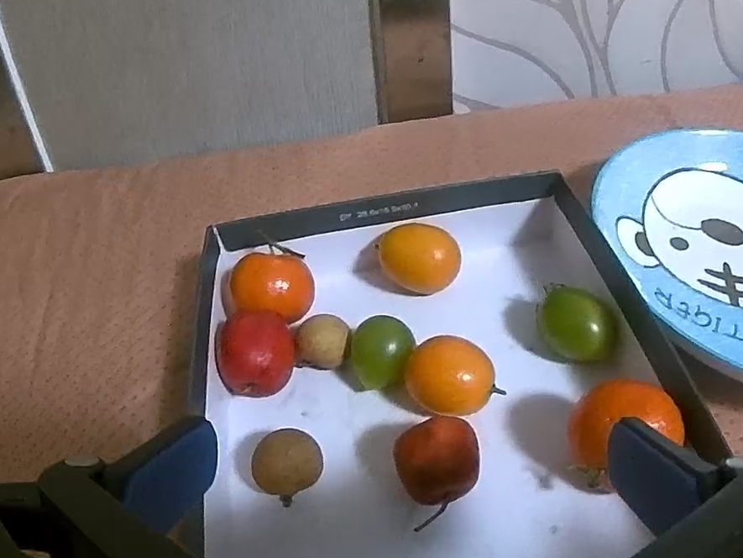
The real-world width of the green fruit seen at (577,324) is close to 3.3 cm.
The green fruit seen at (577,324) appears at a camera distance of 24.5 cm.
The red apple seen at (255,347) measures 3.1 cm across.
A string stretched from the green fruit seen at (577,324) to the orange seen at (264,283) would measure 12.9 cm.
